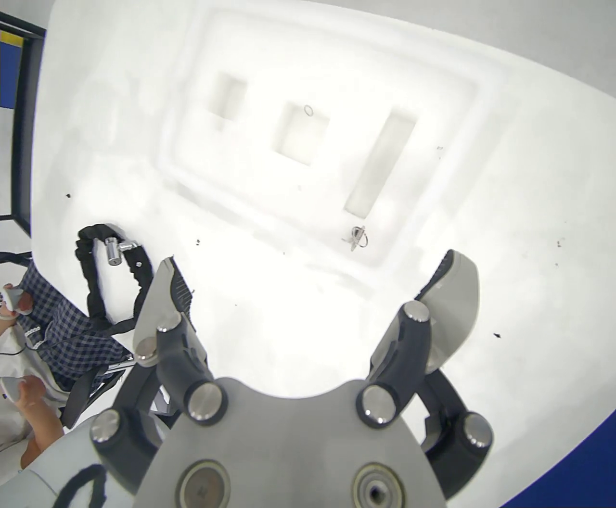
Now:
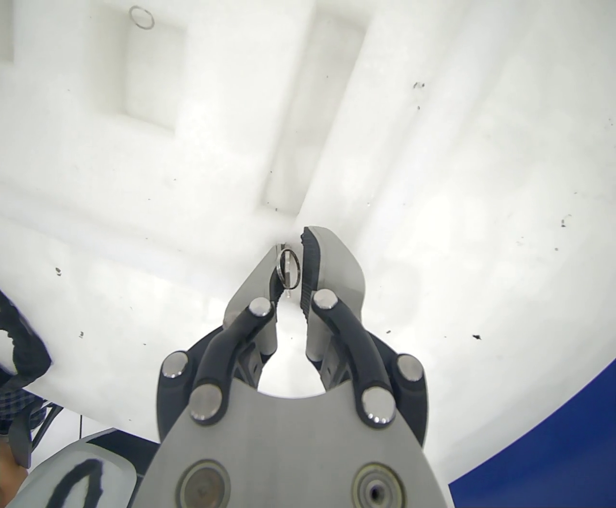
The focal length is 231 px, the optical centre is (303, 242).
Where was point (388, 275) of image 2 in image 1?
[423, 269]
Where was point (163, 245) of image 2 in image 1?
[277, 231]
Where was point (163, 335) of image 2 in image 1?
[255, 297]
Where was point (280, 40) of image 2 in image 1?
[372, 126]
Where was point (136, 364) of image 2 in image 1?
[226, 320]
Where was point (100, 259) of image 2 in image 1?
[234, 235]
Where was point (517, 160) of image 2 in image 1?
[514, 195]
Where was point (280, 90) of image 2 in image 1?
[368, 148]
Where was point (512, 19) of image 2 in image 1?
[505, 113]
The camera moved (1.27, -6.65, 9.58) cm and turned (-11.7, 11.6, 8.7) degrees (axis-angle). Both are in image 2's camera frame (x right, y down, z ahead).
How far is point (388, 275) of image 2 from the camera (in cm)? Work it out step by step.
In image 1: (423, 269)
Lens distortion: small
Without the rotation = (423, 269) rotated by (11.7, -11.6, -8.7) degrees = (368, 208)
Disparity in y = 208 - 275 = -67 px
Pixels from centre = 208 - 242 = -34 px
Depth = (focal length * move down - pixels from centre * move ahead) / disparity = (231 * (-6.65) - (-34) * 9.58) / (-67) = (-1536.15 - (-325.72)) / (-67) = -1210.43 / (-67) = 18.1 cm
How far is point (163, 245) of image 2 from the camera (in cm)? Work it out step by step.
In image 1: (277, 231)
Lens distortion: small
Without the rotation = (277, 231) rotated by (11.7, -11.6, -8.7) degrees = (221, 189)
Disparity in x = 221 - 163 = 58 px
Pixels from centre = 221 - 303 = -82 px
Depth = (focal length * move right - pixels from centre * move ahead) / disparity = (231 * 1.27 - (-82) * 9.58) / 58 = (293.37 - (-785.56)) / 58 = 1078.93 / 58 = 18.6 cm
